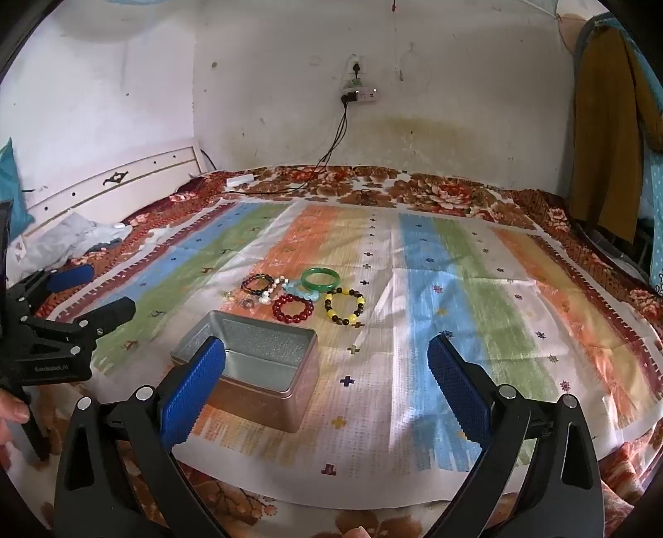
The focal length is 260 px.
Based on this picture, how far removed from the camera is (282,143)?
1186 mm

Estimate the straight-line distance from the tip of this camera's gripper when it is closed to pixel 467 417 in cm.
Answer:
7.8

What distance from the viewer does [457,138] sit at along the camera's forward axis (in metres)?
0.967

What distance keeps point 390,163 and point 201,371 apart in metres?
1.216

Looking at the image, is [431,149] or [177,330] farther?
[431,149]

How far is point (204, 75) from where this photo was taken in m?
1.040

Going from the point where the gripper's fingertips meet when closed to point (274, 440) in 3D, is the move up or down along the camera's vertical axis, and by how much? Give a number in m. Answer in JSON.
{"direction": "down", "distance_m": 0.134}

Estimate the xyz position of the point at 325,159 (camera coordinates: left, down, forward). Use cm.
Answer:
(2.5, -55.4, 117.8)

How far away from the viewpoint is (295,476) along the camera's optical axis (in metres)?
0.177

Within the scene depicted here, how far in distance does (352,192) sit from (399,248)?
1.616 ft

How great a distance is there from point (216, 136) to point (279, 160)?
1.473 feet

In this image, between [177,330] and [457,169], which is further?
[457,169]

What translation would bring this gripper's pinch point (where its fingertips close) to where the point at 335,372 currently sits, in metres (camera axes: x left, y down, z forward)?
(-0.005, 0.087, 0.166)

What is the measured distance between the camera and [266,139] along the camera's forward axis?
46.83 inches

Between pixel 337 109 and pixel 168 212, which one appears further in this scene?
pixel 337 109

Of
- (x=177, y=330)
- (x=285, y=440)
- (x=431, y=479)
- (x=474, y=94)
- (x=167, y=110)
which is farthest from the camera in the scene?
(x=167, y=110)

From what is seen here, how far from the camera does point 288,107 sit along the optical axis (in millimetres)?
1077

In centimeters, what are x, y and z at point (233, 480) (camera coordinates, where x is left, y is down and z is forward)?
(9.2, 19.8, 16.7)

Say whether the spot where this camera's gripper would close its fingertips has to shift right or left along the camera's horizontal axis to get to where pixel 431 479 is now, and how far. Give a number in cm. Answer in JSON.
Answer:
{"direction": "right", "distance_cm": 9.3}

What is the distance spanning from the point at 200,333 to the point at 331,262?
327 mm

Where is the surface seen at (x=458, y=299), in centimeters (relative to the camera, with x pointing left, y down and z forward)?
(-23.5, 5.2, 42.8)

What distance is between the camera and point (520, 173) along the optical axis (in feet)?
3.081

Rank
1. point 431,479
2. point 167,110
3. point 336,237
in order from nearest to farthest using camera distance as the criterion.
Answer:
point 431,479, point 336,237, point 167,110

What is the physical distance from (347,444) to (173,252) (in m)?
0.615

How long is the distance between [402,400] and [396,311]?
0.172 meters

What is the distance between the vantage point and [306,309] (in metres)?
0.408

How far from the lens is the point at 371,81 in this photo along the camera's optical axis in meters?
0.928
